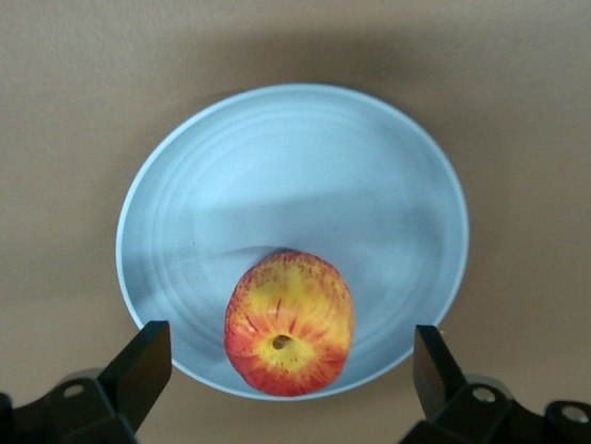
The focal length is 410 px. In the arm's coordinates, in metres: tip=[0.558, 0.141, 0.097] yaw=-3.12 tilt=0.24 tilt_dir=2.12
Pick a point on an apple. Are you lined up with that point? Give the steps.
Apple: at (288, 332)
Where the gripper would land: (287, 290)
Offset right in the picture ≈ 0.000 m
Offset up in the picture ≈ -0.020 m
Picture right, in the arm's axes = (cos(yaw), sin(yaw)) = (cos(-3.12), sin(-3.12)) = (-1.000, -0.022)
Picture up, in the arm's axes = (-sin(yaw), cos(yaw)) = (0.022, -1.000)
Move = offset right × picture right + offset up × picture up = 0.000 × (-1.000, -0.022) + (-0.020) × (0.022, -1.000) = (0.000, 0.020) m
New position = tip + move = (0.558, 0.141) + (0.000, 0.020) = (0.558, 0.161) m
Distance to move = √(0.000² + 0.020²) = 0.02000 m
Lined up (within 0.02 m)? 0.02000 ≥ 0.02, so no
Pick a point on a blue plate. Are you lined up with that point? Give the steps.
Blue plate: at (321, 171)
Where the gripper would land: (287, 290)
Offset right in the picture ≈ 0.024 m
Offset up in the picture ≈ 0.048 m
Picture right, in the arm's axes = (cos(yaw), sin(yaw)) = (cos(-3.12), sin(-3.12)) = (-1.000, -0.022)
Picture up, in the arm's axes = (-sin(yaw), cos(yaw)) = (0.022, -1.000)
Move = offset right × picture right + offset up × picture up = 0.024 × (-1.000, -0.022) + 0.048 × (0.022, -1.000) = (-0.023, -0.049) m
New position = tip + move = (0.558, 0.141) + (-0.023, -0.049) = (0.535, 0.092) m
Distance to move = √((-0.023)² + (-0.049)²) = 0.054 m
Lined up (within 0.02 m)? 0.054 ≥ 0.02, so no
